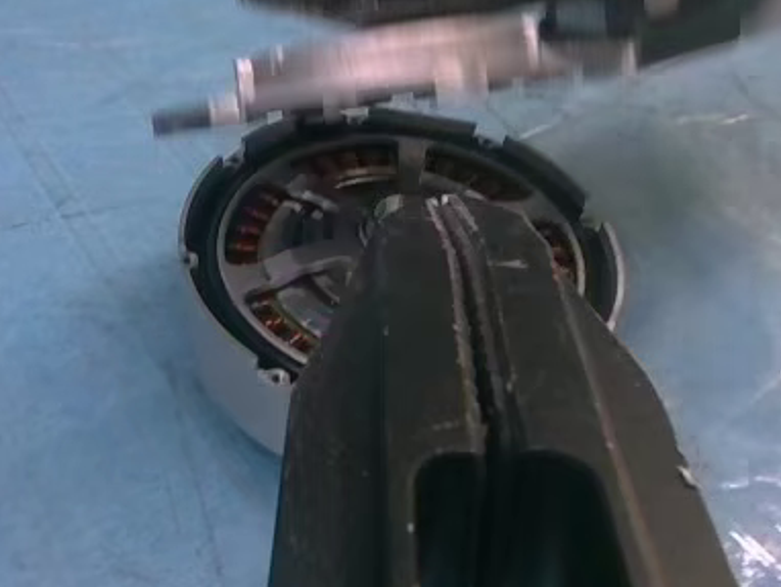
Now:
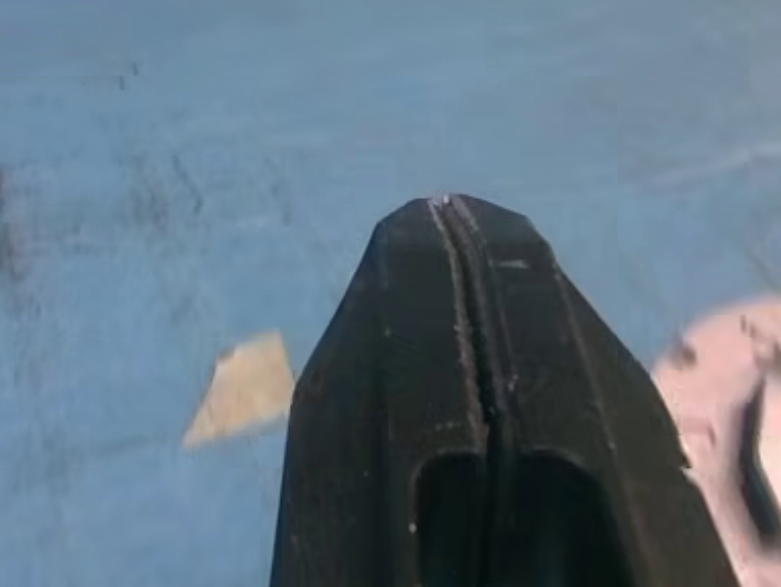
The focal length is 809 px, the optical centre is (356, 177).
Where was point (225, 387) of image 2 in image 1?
out of view
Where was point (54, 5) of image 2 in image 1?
out of view
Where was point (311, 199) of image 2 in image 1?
[15, 81]
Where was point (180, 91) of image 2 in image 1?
out of view
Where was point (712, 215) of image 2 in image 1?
hidden
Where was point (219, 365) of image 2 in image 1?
out of view
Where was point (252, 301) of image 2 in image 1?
out of view
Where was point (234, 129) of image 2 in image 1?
out of view
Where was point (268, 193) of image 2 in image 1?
out of view
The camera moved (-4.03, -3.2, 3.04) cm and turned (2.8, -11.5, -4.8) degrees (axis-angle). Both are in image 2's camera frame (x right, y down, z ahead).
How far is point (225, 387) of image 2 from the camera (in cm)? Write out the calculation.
In image 1: out of view, so can't triangulate
Estimated depth ≈ 19.2 cm
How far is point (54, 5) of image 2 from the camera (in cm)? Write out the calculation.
In image 1: out of view, so can't triangulate
Estimated depth ≈ 35.7 cm
